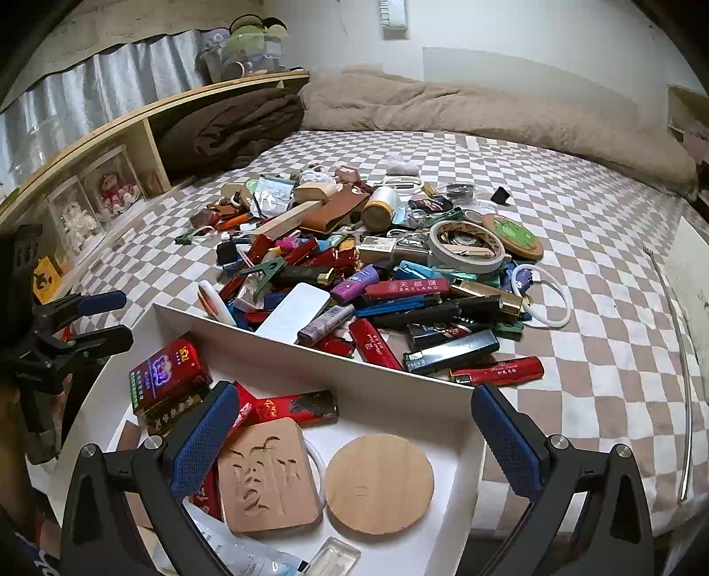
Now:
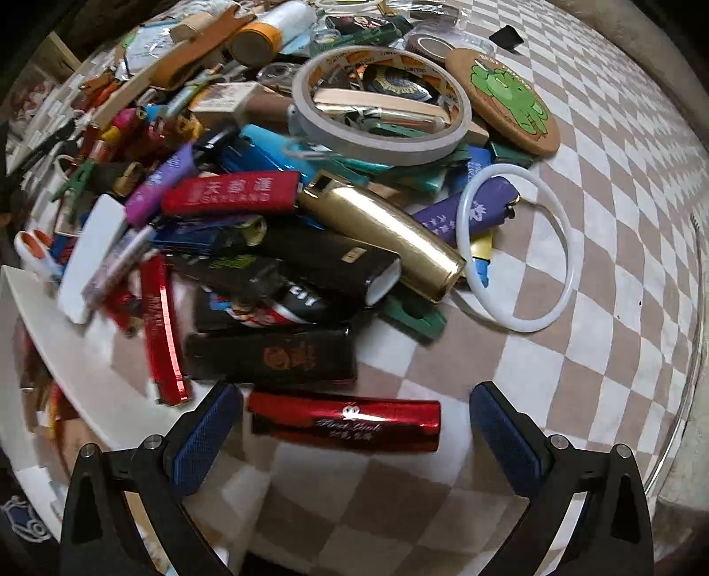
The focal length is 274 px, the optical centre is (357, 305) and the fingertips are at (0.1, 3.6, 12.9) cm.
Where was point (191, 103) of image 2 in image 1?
[339, 244]
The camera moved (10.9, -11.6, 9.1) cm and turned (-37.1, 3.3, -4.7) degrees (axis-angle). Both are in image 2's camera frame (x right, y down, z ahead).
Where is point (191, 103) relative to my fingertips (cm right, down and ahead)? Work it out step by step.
In image 1: (339, 244)
Lens distortion: too large to triangulate
Depth by eye ≈ 14.4 cm
Right of the camera ≈ -13.4 cm
Down from the camera ≈ -16.3 cm
Offset = (right, down, depth) - fingertips = (-13.4, -16.3, 14.4) - (0.1, 3.6, 12.9) = (-13.5, -19.9, 1.5) cm
If I closed now, would that point be between the fingertips? no
